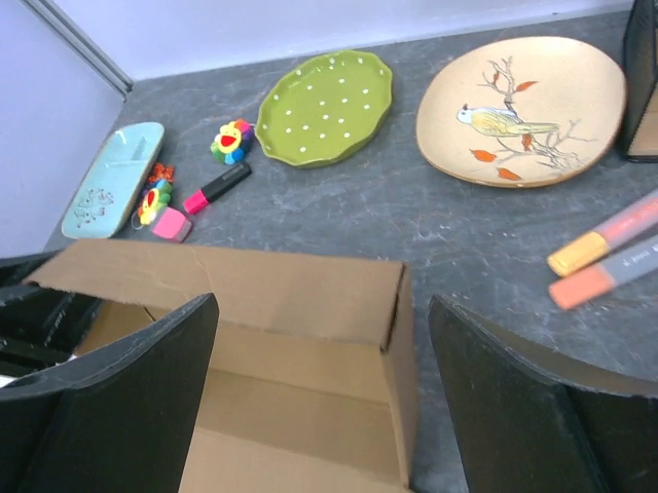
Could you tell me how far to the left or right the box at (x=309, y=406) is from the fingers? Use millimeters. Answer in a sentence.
Centering the tool tip on the box at (x=309, y=406) calls for a sideways translation of 13 millimetres to the left.
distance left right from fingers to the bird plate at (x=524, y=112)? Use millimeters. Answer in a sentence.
To line the gripper up with the bird plate at (x=524, y=112), it needs to move 214 millimetres to the right.
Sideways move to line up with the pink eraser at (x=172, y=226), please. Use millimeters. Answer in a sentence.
Seen from the wrist camera, the pink eraser at (x=172, y=226) is offset from the fingertips by 204 millimetres to the left.
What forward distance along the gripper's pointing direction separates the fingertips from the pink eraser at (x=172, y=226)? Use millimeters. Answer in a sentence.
Moving straight along its axis, the tool tip reaches the level of the pink eraser at (x=172, y=226) after 291 millimetres.
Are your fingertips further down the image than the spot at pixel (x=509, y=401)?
No.
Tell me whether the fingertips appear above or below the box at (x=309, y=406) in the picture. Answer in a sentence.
In the picture, the fingertips are above the box at (x=309, y=406).
